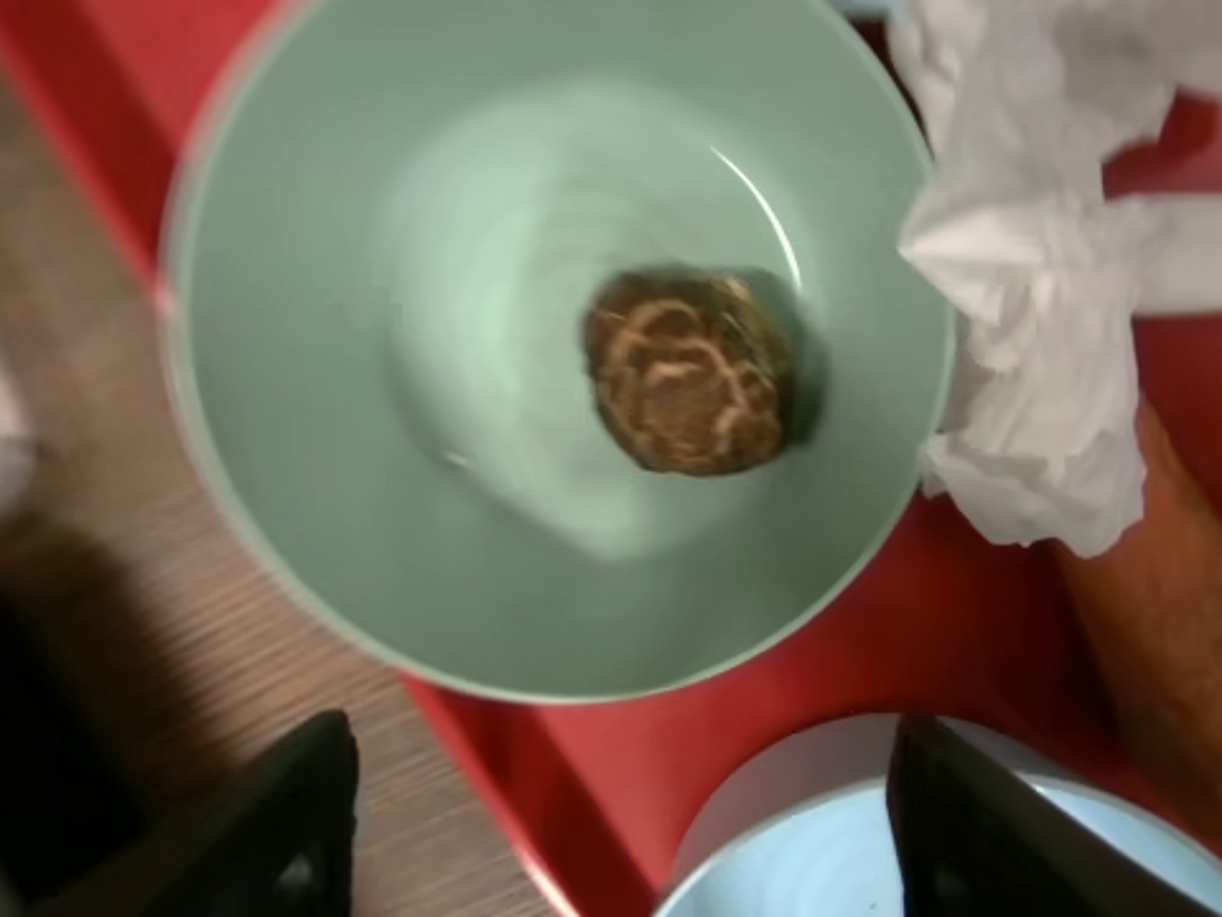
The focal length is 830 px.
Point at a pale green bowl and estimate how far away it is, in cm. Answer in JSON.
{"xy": [472, 151], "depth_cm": 16.2}
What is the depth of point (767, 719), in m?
0.181
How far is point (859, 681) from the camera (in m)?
0.178
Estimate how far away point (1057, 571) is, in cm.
17.1
